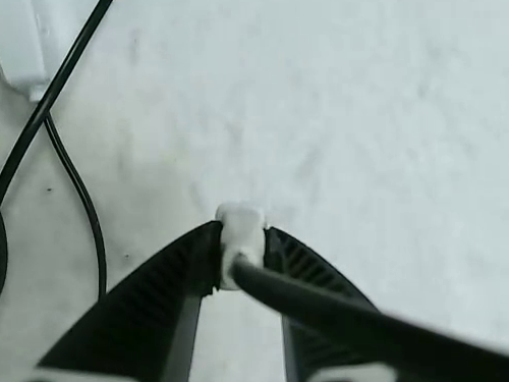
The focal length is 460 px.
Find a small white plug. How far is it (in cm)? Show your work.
Location: (238, 220)
Endpoints: (221, 247), (265, 244)
Size in the image = √((265 - 221)² + (247 - 244)²) = 44 px
Actual size ≈ 1.2 cm
Depth = focal length · actual size / size in the image = 460 · 1.2 / 44 = 12.5 cm
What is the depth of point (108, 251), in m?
0.217
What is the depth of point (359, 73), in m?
0.214
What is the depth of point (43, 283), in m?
0.218
